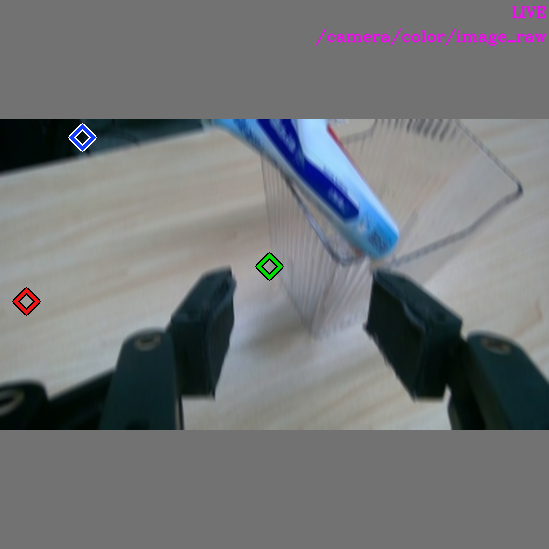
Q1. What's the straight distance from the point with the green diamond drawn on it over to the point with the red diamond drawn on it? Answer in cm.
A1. 20

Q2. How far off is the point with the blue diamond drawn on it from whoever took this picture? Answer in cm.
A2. 142

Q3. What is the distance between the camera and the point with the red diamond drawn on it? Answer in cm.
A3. 22

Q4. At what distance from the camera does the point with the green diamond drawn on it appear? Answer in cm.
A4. 24

